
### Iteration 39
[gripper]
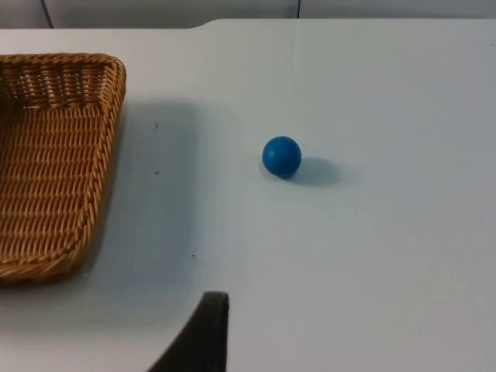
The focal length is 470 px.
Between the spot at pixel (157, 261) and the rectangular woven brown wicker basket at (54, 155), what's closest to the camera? The spot at pixel (157, 261).

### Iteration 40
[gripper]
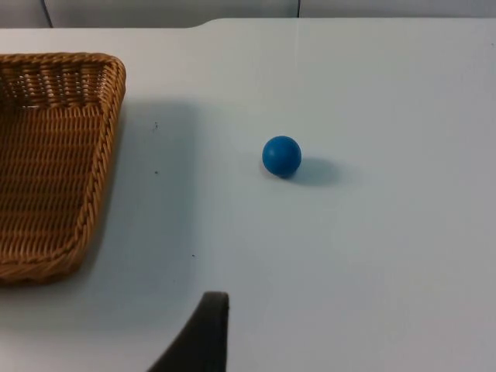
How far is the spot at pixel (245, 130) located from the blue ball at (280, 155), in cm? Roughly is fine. 10 centimeters.
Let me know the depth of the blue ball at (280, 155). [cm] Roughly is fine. 49 centimeters.
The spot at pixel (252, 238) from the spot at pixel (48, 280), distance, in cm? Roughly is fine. 19 centimeters.

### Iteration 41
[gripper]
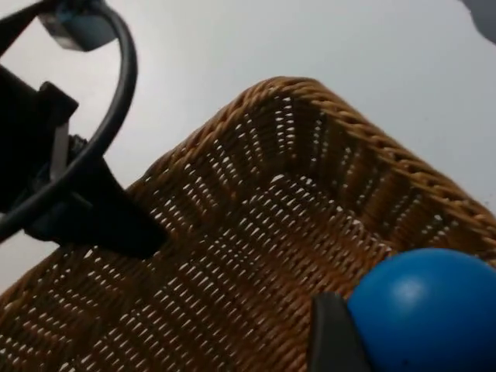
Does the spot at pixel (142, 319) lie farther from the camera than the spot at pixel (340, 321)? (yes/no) Yes.
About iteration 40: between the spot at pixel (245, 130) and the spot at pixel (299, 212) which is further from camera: The spot at pixel (245, 130).
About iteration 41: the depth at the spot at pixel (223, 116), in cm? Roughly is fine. 32 centimeters.
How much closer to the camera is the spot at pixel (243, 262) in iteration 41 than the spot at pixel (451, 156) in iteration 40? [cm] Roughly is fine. 17 centimeters.
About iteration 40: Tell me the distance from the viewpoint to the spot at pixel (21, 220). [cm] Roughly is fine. 47 centimeters.
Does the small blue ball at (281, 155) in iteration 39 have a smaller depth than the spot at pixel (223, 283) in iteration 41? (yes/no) No.
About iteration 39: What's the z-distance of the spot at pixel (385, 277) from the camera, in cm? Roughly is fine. 44 centimeters.
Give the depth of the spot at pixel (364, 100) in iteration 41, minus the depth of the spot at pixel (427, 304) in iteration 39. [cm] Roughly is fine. 9 centimeters.
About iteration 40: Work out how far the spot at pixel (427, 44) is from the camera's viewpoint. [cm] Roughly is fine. 69 centimeters.
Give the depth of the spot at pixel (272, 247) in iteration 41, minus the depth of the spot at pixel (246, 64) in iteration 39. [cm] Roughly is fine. -29 centimeters.
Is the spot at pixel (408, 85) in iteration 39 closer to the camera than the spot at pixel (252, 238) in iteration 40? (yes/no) No.
